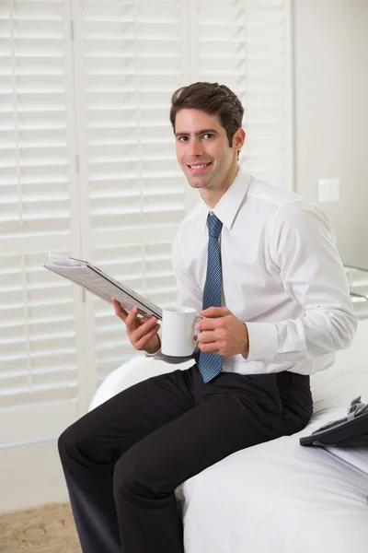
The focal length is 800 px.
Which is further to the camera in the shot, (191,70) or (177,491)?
(191,70)

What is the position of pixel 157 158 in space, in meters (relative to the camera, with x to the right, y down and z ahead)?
(-0.11, -0.48, 3.27)

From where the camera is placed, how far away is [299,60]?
3.44 meters

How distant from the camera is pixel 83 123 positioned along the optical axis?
313 centimetres

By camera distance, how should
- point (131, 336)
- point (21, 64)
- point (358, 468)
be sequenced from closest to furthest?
point (358, 468) < point (131, 336) < point (21, 64)

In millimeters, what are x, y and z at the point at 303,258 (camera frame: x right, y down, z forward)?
(264, -40, 1779)

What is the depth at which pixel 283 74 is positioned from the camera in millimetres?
3408

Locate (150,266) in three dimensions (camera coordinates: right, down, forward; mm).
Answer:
(-139, -40, 3318)

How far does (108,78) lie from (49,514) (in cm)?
165

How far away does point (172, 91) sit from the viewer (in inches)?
128

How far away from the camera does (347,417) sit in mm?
1592

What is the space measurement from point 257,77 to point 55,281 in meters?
1.20

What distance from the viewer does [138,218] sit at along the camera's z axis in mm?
3273

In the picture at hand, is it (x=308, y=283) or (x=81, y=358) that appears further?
(x=81, y=358)

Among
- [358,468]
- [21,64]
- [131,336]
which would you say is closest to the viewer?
[358,468]

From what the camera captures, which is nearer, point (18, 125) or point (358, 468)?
point (358, 468)

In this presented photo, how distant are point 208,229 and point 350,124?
1764 mm

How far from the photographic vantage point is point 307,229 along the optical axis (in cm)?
179

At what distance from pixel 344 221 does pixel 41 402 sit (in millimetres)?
1545

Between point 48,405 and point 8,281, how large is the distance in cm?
52

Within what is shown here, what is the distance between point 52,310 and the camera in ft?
10.4

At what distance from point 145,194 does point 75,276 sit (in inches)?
60.7

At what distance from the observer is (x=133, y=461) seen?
171 centimetres
